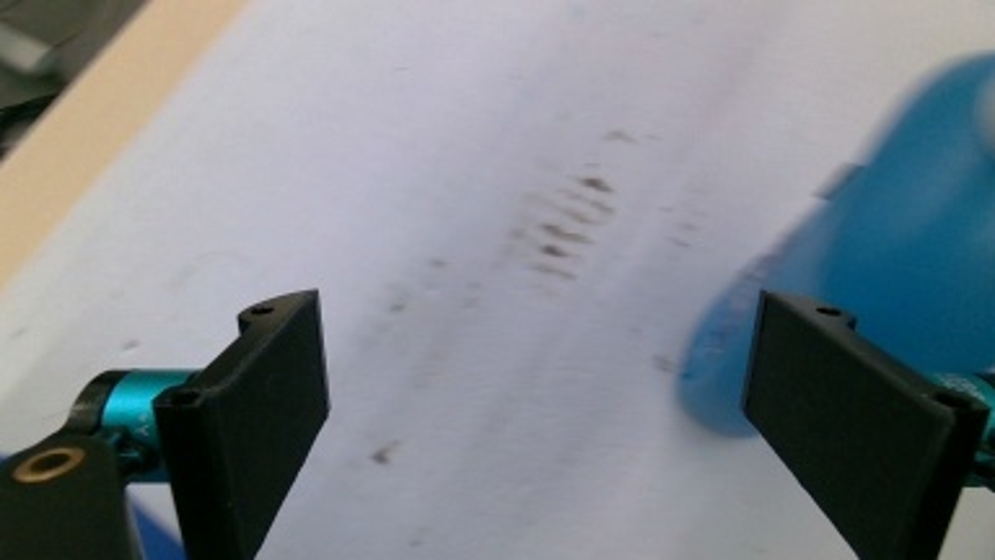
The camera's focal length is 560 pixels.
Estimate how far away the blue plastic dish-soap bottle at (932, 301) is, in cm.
12.1
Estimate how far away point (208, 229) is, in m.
0.32
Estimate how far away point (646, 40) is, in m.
0.33
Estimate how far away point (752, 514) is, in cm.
25.1
